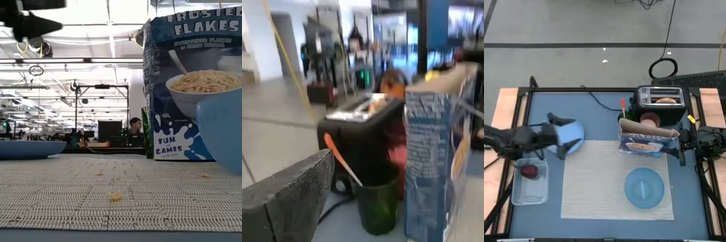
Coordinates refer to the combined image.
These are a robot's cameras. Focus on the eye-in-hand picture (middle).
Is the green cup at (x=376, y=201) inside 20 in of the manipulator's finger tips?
yes
